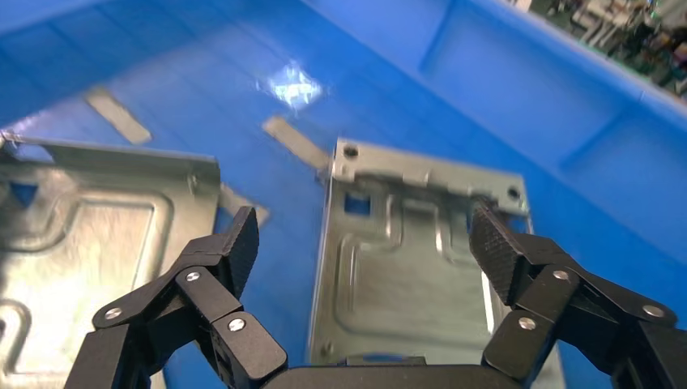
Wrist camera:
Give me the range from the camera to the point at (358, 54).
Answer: Approx. 0.377 metres.
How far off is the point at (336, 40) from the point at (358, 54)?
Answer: Approx. 0.028 metres.
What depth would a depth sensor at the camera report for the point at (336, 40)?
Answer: Approx. 0.379 metres.
